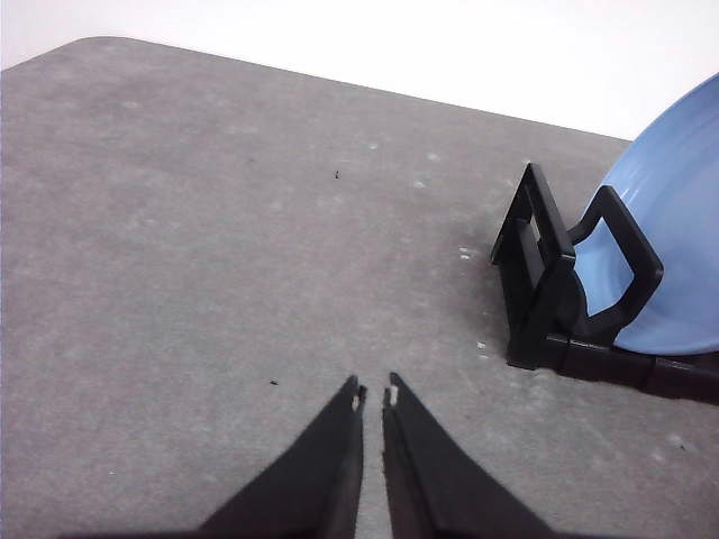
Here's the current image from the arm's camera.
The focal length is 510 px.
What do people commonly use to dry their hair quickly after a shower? A hair dryer
The blue plate at 674,248 or the surface at 695,453, farther from camera? the blue plate at 674,248
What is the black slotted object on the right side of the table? A dish rack
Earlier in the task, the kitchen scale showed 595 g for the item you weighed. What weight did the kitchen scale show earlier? 595 g
I'd like the distance from the camera to the surface at 19,449. Answer in centimeters. 20.7 cm
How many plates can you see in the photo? One
Do you think the surface at 114,29 or the surface at 627,334 is closer to the camera? the surface at 627,334
What is the direct line distance between the surface at 19,449 and the surface at 114,29? Answer in centimeters. 62.3 cm
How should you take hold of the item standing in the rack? Grip it gently by its rim and lift it straight up out of the slot.
